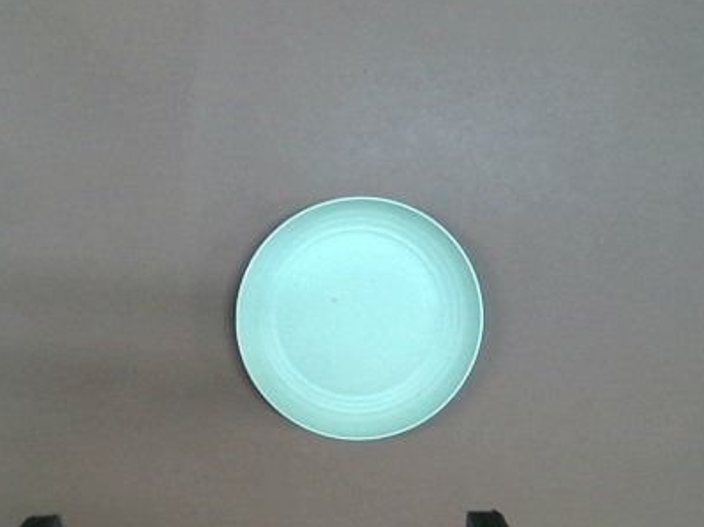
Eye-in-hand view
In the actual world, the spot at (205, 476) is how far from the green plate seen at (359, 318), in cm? It's about 21.5cm.
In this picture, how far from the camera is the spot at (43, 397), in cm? Roughly 63.1cm from the viewpoint.
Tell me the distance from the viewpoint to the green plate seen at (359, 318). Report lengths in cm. Maybe 63.6cm.
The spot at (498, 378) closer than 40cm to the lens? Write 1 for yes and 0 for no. 0
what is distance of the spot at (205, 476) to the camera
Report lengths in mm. 648mm, roughly.
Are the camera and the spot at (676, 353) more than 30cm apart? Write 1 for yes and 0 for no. 1
